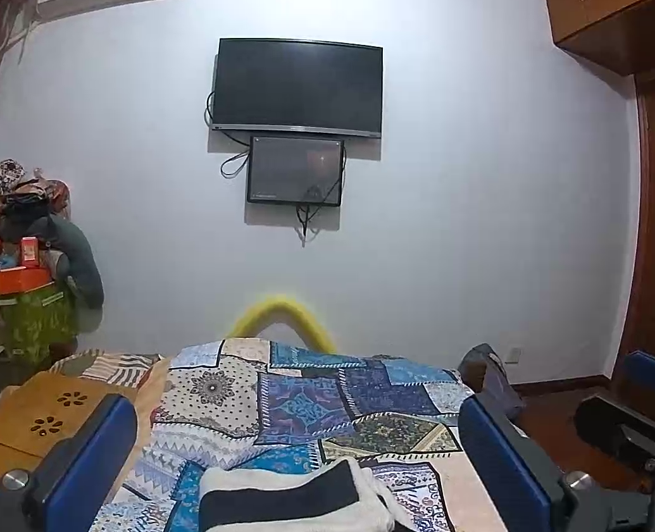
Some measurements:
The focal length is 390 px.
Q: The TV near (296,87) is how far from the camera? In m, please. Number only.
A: 1.5
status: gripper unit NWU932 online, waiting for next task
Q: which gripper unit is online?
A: NWU932
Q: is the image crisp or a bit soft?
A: a bit soft
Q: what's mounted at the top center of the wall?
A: a black flat-screen TV
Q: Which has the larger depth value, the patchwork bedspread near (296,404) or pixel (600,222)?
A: pixel (600,222)
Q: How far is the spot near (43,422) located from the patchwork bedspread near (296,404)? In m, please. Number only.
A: 0.6
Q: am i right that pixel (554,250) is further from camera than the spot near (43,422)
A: yep
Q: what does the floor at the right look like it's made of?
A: It looks like reddish-brown wood.
